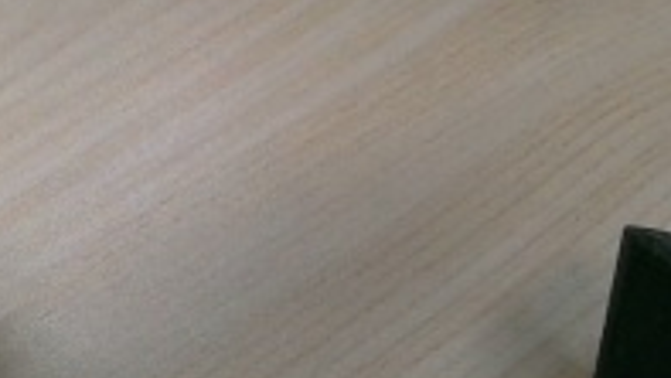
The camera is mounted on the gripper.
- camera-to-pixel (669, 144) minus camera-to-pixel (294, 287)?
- Around 0.9 inches, I think.
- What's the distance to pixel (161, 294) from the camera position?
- Somewhere near 4.2 inches.
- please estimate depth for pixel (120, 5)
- 5.1 inches or so.
